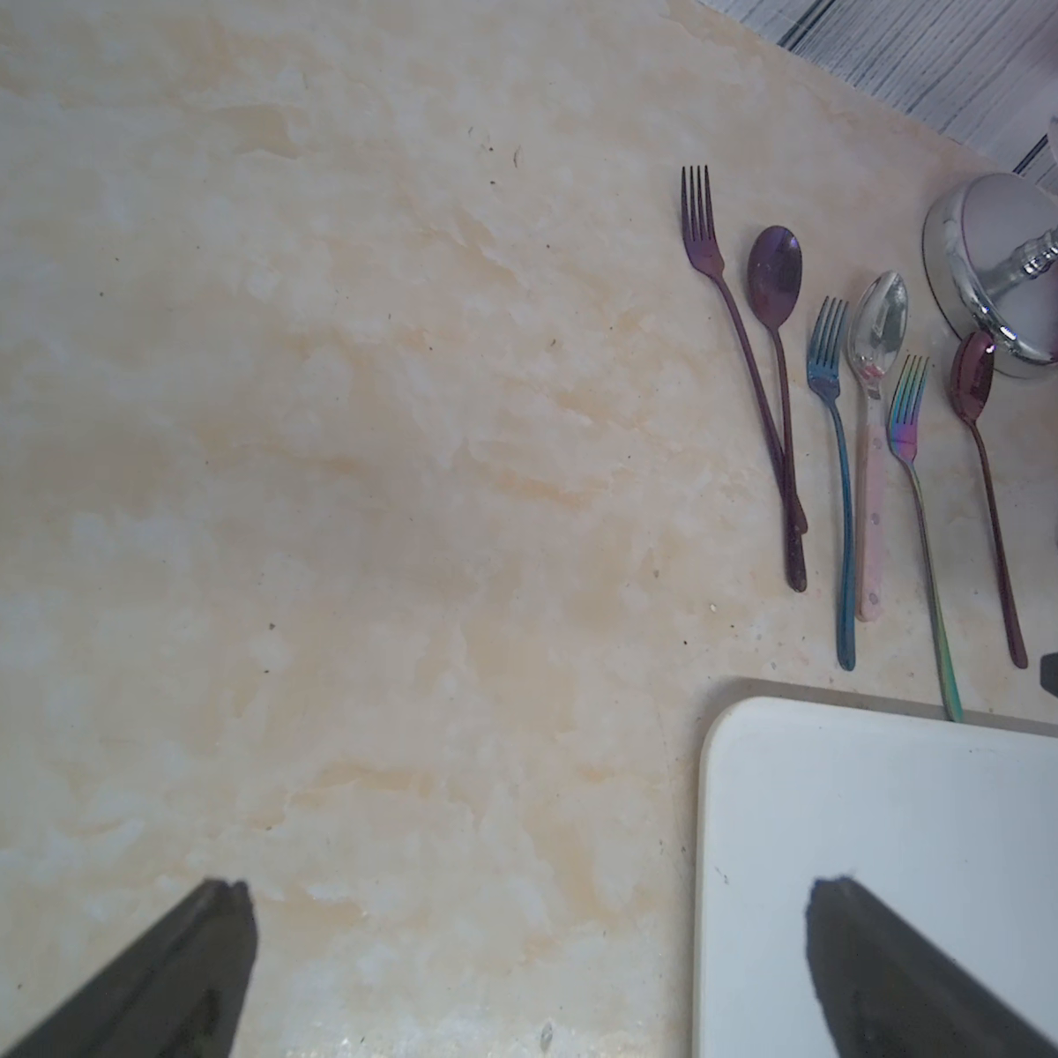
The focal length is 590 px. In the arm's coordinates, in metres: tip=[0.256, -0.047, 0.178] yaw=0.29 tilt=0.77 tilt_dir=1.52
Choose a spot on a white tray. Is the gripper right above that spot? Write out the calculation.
White tray: pixel (980, 824)
Spot straight below the gripper: (381, 776)
Error right in the image ≈ 0.327 m
Error up in the image ≈ -0.034 m
Image right, in the arm's axes = (cos(yaw), sin(yaw)) = (cos(0.29), sin(0.29)) = (0.958, 0.286)
Image up, in the arm's axes = (-sin(yaw), cos(yaw)) = (-0.286, 0.958)
Move = error right × image right + error up × image up = 0.327 × (0.958, 0.286) + (-0.034) × (-0.286, 0.958) = (0.323, 0.061) m
Target = tip + move = (0.256, -0.047) + (0.323, 0.061) = (0.579, 0.014) m
Distance to move = √(0.323² + 0.061²) = 0.329 m
Lined up (within 0.02 m)? 0.329 ≥ 0.02, so no
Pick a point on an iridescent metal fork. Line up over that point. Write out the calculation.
Iridescent metal fork: pixel (910, 387)
Spot straight below the gripper: (381, 776)
Error right in the image ≈ 0.321 m
Error up in the image ≈ 0.209 m
Image right, in the arm's axes = (cos(yaw), sin(yaw)) = (cos(0.29), sin(0.29)) = (0.958, 0.286)
Image up, in the arm's axes = (-sin(yaw), cos(yaw)) = (-0.286, 0.958)
Move = error right × image right + error up × image up = 0.321 × (0.958, 0.286) + 0.209 × (-0.286, 0.958) = (0.248, 0.292) m
Target = tip + move = (0.256, -0.047) + (0.248, 0.292) = (0.504, 0.245) m
Distance to move = √(0.248² + 0.292²) = 0.383 m
Lined up already (within 0.02 m)? 0.383 ≥ 0.02, so no
